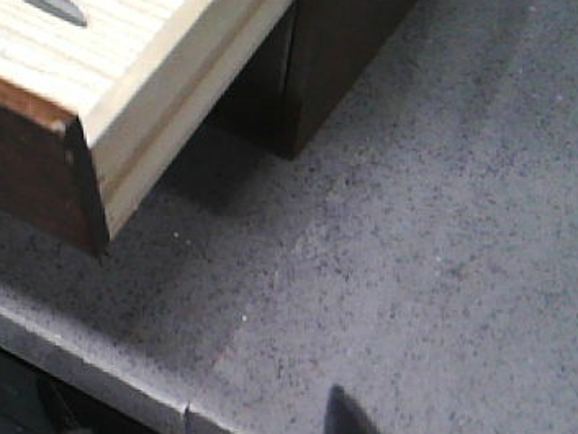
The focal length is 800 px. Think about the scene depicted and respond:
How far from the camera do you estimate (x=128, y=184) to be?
1.009 feet

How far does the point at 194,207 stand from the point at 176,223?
0.052 feet

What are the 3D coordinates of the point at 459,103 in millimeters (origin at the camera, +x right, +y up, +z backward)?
(107, 71, -533)

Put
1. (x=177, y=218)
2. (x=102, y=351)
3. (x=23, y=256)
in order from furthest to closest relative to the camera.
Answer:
(x=177, y=218) > (x=23, y=256) > (x=102, y=351)

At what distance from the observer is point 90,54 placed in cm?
36.1

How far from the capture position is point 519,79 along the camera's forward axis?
1.822ft

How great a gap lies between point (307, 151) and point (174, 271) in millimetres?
119

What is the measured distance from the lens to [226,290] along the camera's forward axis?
0.418m

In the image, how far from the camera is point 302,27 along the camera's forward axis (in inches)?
16.22

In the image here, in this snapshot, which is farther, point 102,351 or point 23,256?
point 23,256

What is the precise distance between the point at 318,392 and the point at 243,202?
4.84 inches

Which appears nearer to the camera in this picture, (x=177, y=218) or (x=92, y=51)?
(x=92, y=51)

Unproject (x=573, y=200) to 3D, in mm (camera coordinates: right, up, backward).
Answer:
(163, 9, -490)

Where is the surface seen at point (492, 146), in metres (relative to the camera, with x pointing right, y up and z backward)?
(0.122, 0.042, -0.511)

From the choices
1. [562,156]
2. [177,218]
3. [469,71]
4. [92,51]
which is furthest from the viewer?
[469,71]

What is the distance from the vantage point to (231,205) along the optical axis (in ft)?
1.492

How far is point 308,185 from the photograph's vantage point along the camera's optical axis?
0.471 meters

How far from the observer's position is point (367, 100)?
1.719 ft

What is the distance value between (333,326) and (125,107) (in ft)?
0.597

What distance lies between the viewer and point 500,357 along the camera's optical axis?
0.414 m

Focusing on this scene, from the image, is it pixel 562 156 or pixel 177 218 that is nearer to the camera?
pixel 177 218

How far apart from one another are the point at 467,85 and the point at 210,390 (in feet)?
0.914

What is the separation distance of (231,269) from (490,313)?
0.446 ft
